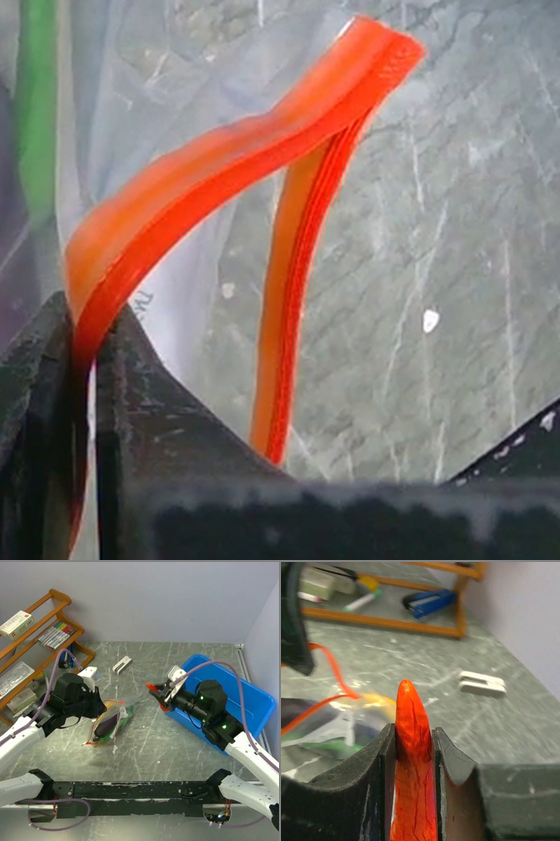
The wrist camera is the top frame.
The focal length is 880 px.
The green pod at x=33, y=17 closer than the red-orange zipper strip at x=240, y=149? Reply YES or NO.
NO
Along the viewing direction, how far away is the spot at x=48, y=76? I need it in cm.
Looks like 30.9 centimetres.
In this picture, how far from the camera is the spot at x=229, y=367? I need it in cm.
37.0 centimetres, roughly.
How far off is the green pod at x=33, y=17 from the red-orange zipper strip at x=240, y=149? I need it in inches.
Somewhere around 8.3 inches.
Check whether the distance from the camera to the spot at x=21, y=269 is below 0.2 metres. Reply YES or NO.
NO
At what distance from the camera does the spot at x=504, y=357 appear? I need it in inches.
17.7 inches, roughly.
